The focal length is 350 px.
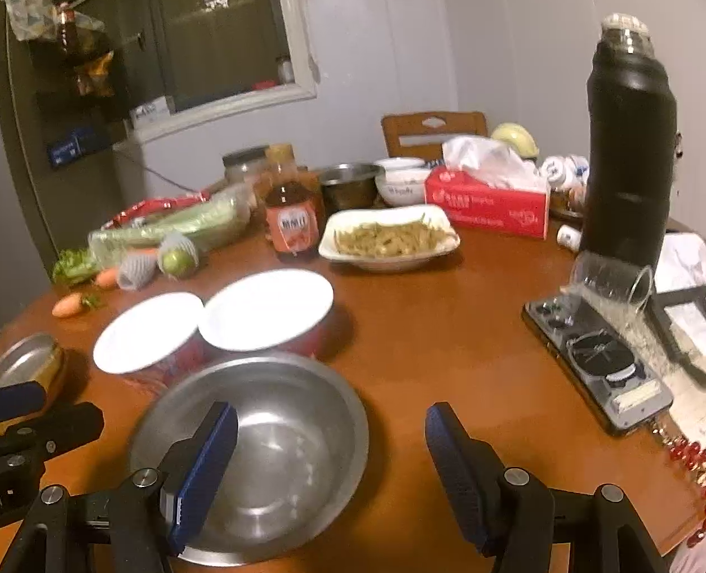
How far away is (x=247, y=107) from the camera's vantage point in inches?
50.26

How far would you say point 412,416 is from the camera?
0.22 metres

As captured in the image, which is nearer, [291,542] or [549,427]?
[291,542]

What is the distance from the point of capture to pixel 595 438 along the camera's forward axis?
177mm

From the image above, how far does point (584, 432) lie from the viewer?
0.604ft

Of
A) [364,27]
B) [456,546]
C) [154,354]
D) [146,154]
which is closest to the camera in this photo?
[456,546]

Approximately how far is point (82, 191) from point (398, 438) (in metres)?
1.39

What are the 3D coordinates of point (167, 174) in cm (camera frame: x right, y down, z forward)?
(-81.7, -51.7, 133.9)

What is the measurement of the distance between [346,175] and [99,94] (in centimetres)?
106.2

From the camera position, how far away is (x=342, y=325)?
0.32 meters

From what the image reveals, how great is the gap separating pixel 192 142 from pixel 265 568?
154.2 cm

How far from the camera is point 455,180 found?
467 millimetres

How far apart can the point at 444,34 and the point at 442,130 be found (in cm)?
52.7

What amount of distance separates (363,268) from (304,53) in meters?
1.26

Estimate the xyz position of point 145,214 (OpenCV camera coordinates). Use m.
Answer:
(-0.374, -0.139, 0.542)

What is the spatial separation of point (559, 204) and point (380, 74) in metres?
1.14

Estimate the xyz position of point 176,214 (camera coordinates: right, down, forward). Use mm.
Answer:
(-289, -124, 514)

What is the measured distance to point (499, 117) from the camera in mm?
1097

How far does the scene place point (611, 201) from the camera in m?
0.26

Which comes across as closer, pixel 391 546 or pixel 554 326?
pixel 391 546

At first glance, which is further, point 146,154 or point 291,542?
point 146,154

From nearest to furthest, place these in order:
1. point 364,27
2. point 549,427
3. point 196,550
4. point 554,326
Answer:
point 196,550
point 549,427
point 554,326
point 364,27

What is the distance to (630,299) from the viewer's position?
263 mm
